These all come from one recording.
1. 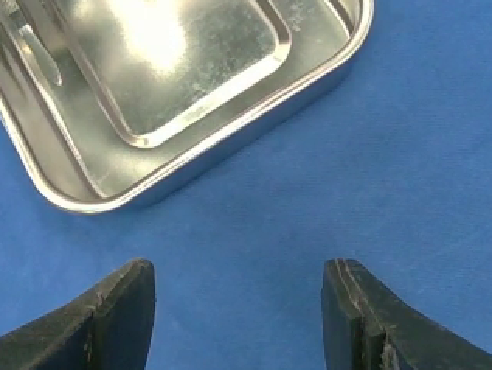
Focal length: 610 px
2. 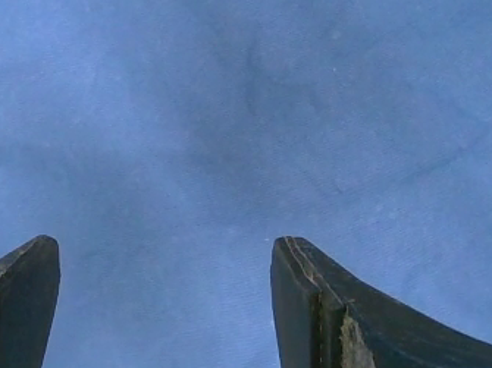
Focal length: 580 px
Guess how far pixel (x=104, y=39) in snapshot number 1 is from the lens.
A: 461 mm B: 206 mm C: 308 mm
C
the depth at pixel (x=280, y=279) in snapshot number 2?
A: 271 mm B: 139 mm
B
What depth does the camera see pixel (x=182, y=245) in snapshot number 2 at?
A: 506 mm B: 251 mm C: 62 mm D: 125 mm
B
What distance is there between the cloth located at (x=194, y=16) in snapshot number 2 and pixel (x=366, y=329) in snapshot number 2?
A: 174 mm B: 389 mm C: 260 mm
A
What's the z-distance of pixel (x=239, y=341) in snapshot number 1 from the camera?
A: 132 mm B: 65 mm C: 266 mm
C
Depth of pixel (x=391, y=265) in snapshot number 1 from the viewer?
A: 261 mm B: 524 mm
A
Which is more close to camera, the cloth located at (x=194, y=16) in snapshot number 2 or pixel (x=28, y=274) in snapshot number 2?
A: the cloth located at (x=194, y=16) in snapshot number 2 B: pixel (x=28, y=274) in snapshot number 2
B
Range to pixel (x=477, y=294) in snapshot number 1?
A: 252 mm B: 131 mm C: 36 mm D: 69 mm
A
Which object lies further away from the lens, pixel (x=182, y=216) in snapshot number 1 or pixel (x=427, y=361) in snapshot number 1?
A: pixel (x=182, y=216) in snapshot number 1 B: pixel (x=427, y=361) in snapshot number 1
A
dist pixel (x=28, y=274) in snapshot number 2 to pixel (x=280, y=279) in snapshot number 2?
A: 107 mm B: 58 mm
B
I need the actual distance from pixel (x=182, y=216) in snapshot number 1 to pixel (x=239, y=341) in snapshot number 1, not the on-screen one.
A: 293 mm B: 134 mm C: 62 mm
C
